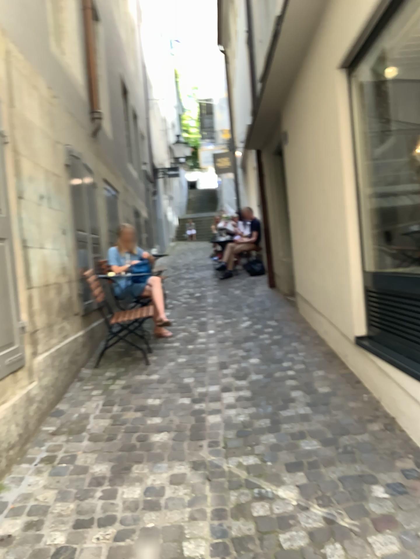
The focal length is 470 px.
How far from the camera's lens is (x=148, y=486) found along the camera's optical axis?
7.52 feet

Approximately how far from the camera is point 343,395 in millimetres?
3143

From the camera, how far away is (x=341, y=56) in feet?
9.87

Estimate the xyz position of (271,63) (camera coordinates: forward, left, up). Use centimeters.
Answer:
(445, -57, 203)

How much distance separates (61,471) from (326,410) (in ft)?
5.21

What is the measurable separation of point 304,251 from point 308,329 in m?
0.81

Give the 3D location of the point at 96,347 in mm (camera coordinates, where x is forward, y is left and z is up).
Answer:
(4586, 1118, -678)

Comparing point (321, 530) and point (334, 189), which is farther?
point (334, 189)

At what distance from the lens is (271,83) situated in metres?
4.84

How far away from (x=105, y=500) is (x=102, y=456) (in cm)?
41

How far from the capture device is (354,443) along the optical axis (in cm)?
250

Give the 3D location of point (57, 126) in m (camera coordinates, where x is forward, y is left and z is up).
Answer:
(4.03, 1.32, 1.30)

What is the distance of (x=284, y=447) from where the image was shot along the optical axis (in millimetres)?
2551

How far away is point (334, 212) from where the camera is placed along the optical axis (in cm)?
363

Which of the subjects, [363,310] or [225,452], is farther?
[363,310]

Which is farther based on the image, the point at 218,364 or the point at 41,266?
the point at 218,364

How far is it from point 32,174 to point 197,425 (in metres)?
2.04

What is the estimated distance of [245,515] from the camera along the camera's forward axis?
80.2 inches

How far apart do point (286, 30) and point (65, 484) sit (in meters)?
3.60

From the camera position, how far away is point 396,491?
2072 millimetres

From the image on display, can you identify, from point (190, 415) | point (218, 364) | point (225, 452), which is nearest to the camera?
point (225, 452)

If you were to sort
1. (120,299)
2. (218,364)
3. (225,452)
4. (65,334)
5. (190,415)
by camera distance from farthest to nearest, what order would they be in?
(120,299)
(218,364)
(65,334)
(190,415)
(225,452)

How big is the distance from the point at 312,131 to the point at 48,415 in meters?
3.03
